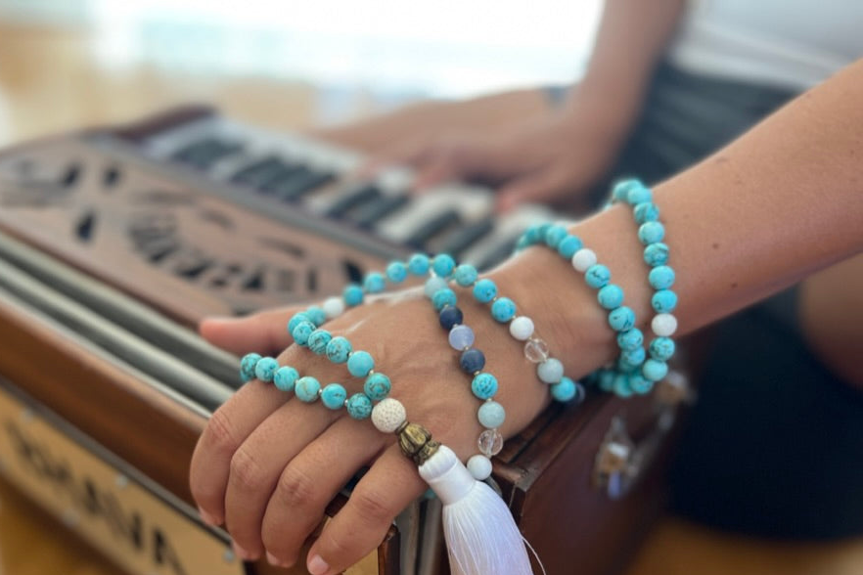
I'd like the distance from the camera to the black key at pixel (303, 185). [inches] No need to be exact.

Roughly 23 in from the viewpoint.

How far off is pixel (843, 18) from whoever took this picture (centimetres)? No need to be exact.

Close to 51 cm.

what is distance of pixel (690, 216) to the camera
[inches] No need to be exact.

It's roughly 13 in from the lens.

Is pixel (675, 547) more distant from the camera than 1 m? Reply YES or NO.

NO

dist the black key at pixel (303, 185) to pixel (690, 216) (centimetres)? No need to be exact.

I get 31 cm.

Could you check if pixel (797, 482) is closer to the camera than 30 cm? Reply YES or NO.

NO

